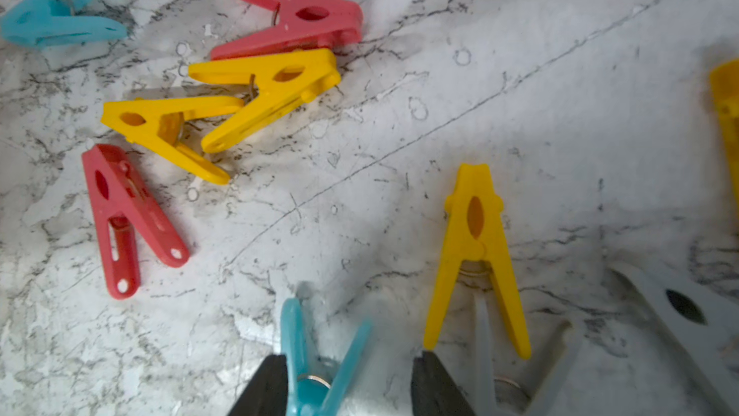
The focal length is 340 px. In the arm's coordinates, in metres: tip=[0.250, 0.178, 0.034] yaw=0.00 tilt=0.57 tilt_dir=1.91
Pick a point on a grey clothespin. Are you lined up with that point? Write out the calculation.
Grey clothespin: at (702, 321)
Spot straight below the gripper: (365, 343)
Error right in the picture ≈ 0.093 m
Error up in the picture ≈ 0.017 m
Picture right, in the arm's axes = (cos(yaw), sin(yaw)) = (cos(0.00), sin(0.00)) = (1.000, 0.000)
Picture up, in the arm's axes = (-sin(yaw), cos(yaw)) = (0.000, 1.000)
Move = error right × picture right + error up × picture up = 0.093 × (1.000, 0.000) + 0.017 × (0.000, 1.000) = (0.093, 0.017) m
New position = tip + move = (0.250, 0.178) + (0.093, 0.017) = (0.343, 0.195) m
Length of the move = √(0.093² + 0.017²) = 0.095 m
Lined up (within 0.02 m)? 0.095 ≥ 0.02, so no
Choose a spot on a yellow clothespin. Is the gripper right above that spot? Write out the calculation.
Yellow clothespin: at (474, 206)
Spot straight below the gripper: (365, 343)
Error right in the picture ≈ 0.035 m
Error up in the picture ≈ 0.045 m
Picture right, in the arm's axes = (cos(yaw), sin(yaw)) = (cos(0.00), sin(0.00)) = (1.000, 0.000)
Picture up, in the arm's axes = (-sin(yaw), cos(yaw)) = (0.000, 1.000)
Move = error right × picture right + error up × picture up = 0.035 × (1.000, 0.000) + 0.045 × (0.000, 1.000) = (0.035, 0.045) m
New position = tip + move = (0.250, 0.178) + (0.035, 0.045) = (0.285, 0.223) m
Length of the move = √(0.035² + 0.045²) = 0.057 m
Lined up (within 0.02 m)? 0.057 ≥ 0.02, so no
